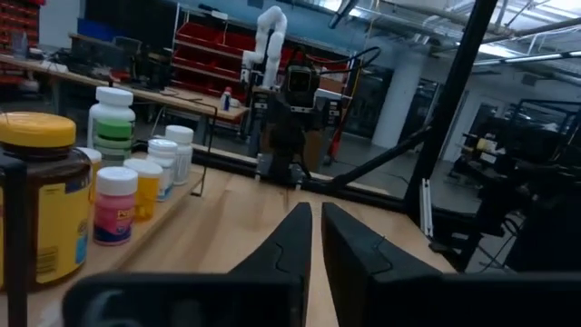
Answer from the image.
Approach-axis distance from fingertips to the pink bottle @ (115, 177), please. 17.7 centimeters
Give me the fingertip distance to the yellow lid. 22.6 centimeters
Identify whether the pink bottle is left or right of the gripper in the image. Left
